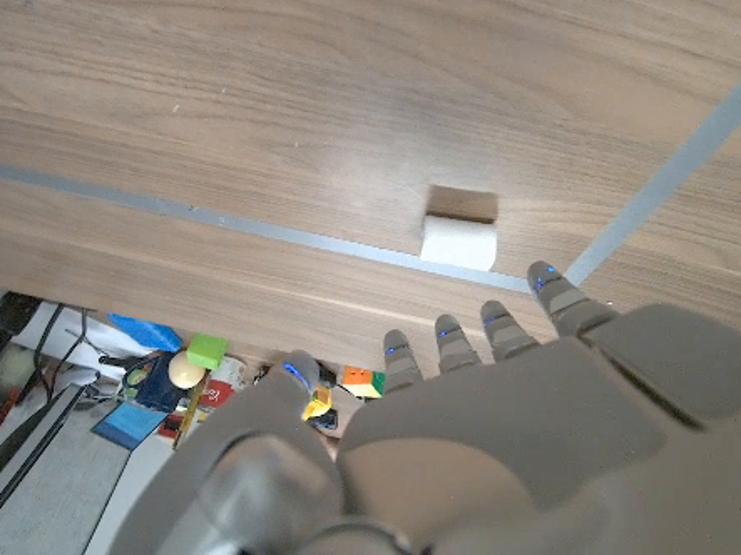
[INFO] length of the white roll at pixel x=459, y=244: 5.3 centimeters
